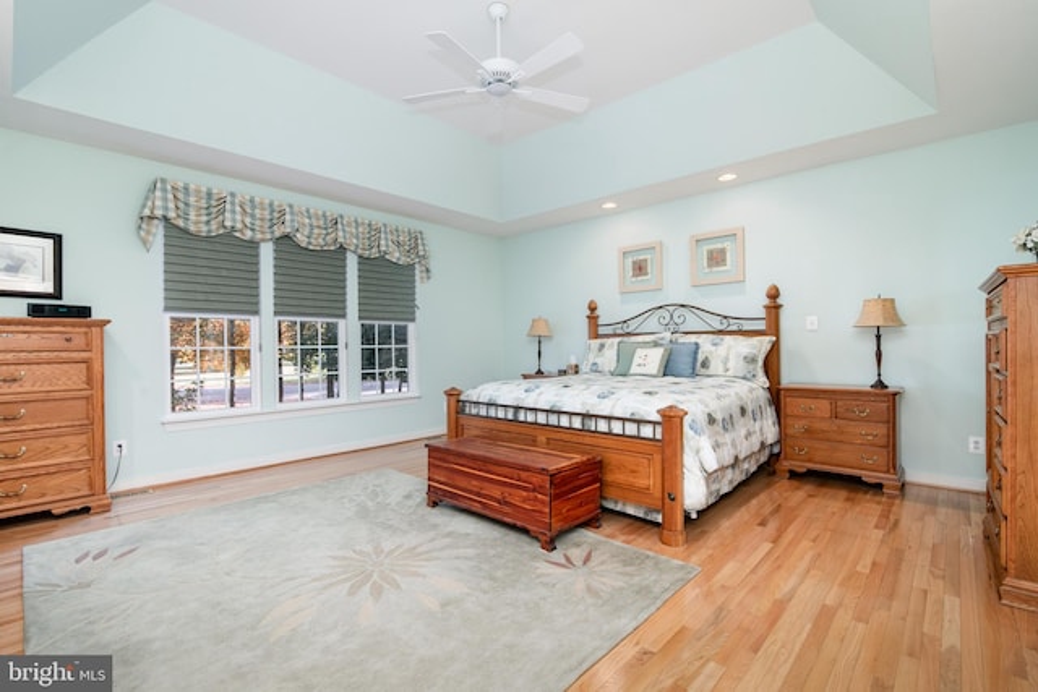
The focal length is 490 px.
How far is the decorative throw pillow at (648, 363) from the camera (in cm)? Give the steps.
Edge pixels: (631, 361), (667, 361)
Real size ≈ 31.4 cm
Size in the image = 667 - 631 = 36 px
Distance from the camera = focal length * real size / size in the image = 490 * 31.4 / 36 = 427.4 cm
